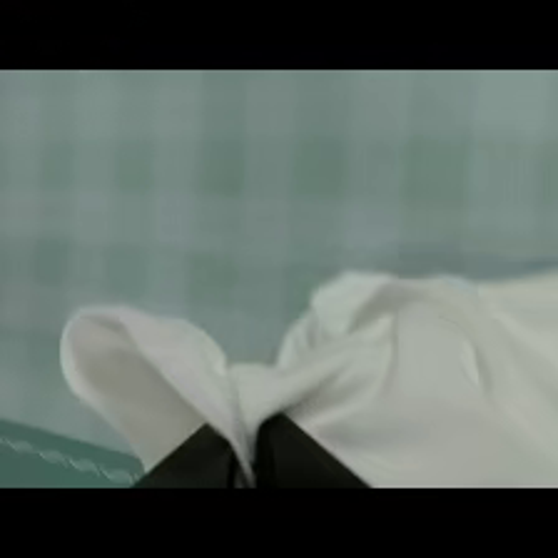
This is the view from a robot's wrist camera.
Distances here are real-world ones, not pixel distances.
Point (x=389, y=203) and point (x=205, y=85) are 15 centimeters apart.
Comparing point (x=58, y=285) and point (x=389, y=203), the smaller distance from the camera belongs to point (x=389, y=203).
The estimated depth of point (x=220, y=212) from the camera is 40 centimeters.
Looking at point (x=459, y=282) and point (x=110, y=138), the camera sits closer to point (x=459, y=282).
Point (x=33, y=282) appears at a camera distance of 47 centimeters.
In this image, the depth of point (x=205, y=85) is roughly 40 centimeters.
